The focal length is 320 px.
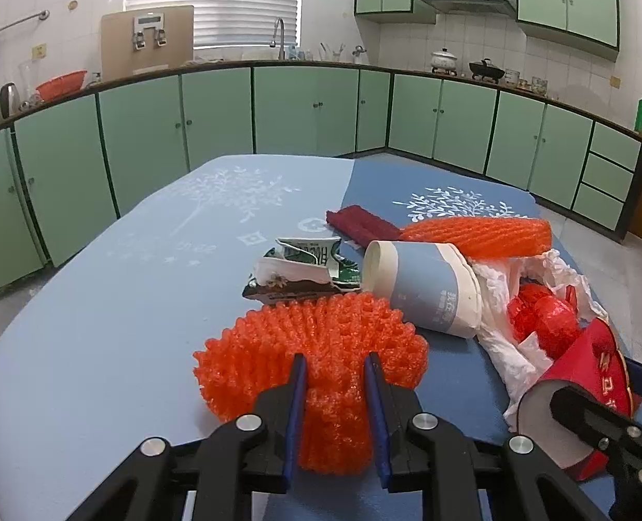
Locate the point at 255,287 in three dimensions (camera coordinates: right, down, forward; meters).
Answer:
(-0.038, 0.015, 0.181)

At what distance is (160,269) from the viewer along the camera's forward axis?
26.7cm

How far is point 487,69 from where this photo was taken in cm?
186.4

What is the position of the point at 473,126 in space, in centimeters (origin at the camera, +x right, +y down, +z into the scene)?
(111.1, -101.7, 201.9)

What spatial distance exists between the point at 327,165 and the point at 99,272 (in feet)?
1.27

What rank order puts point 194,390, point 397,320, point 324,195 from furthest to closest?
point 324,195 > point 194,390 > point 397,320

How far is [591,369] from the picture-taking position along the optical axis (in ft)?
0.33

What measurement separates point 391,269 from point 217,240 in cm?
19.1

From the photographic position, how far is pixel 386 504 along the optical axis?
0.363ft

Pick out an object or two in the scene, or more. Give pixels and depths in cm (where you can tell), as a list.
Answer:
- blue table (92, 341): 18.9 cm
- orange foam net (314, 341)

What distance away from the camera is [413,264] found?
0.649ft

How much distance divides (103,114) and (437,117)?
224.1 cm

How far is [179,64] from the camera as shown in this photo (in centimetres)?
139.7

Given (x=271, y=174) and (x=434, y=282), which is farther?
(x=271, y=174)

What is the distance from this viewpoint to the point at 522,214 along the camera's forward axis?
0.39m

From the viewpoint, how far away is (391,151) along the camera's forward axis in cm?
264.5

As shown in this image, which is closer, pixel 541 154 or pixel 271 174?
pixel 271 174

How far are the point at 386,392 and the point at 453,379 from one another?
0.360 feet
